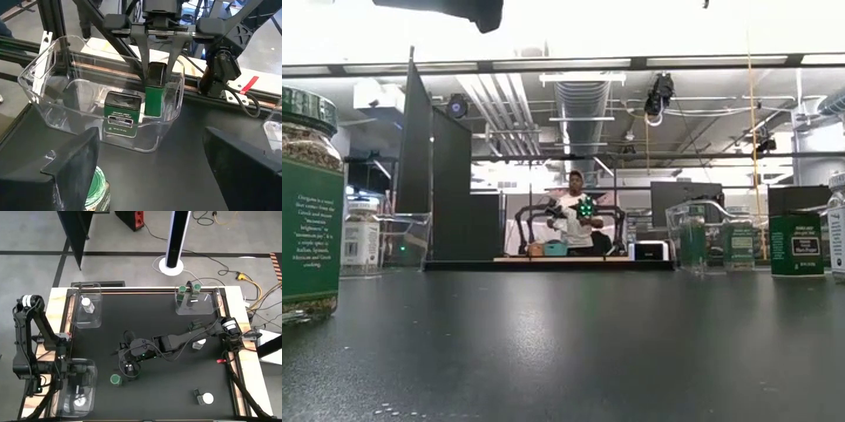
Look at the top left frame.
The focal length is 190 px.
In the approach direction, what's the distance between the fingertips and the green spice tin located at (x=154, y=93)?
0.193 m
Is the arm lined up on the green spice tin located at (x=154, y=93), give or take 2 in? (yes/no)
yes
